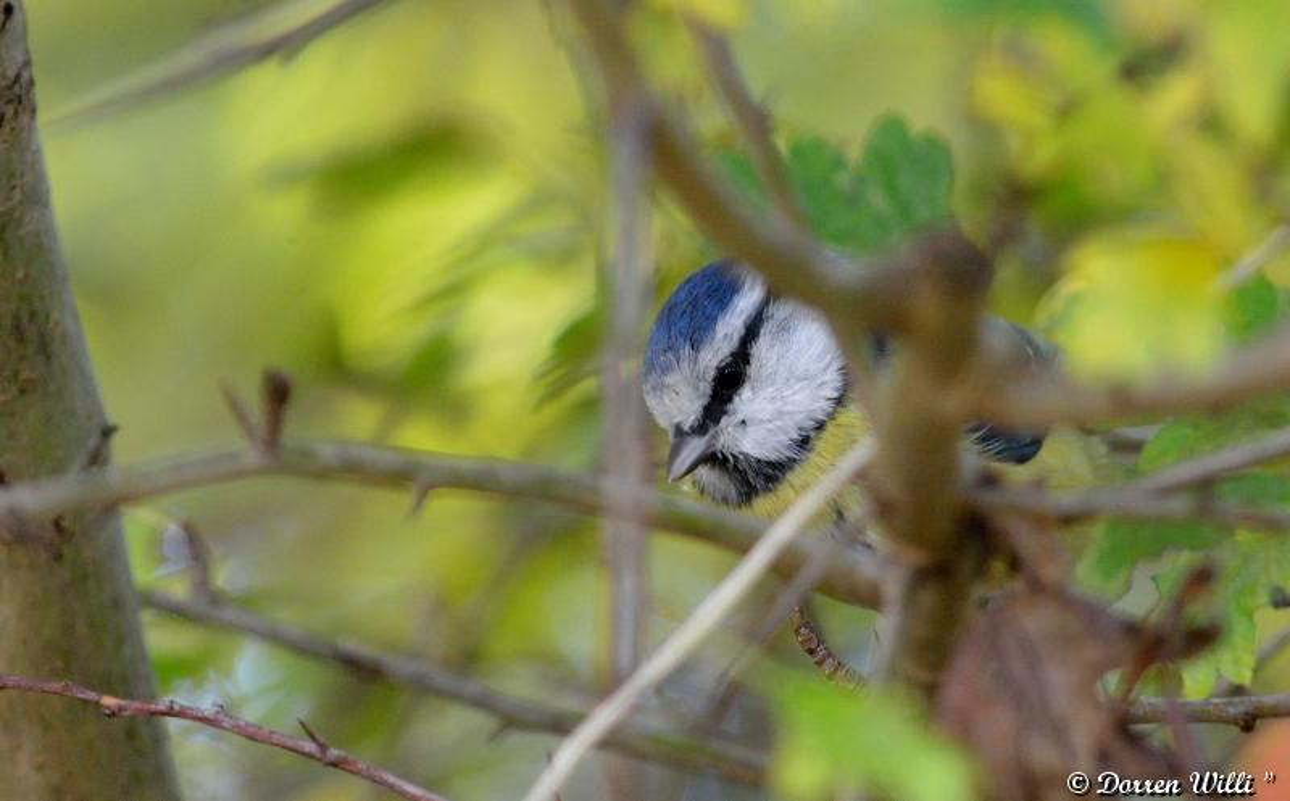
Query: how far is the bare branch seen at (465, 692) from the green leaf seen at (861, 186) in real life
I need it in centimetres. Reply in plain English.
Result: The bare branch seen at (465, 692) lies at a distance from the green leaf seen at (861, 186) of about 8.6 cm.
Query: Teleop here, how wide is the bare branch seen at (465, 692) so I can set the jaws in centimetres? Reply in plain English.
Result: The physical width of the bare branch seen at (465, 692) comes out to 0.3 cm.
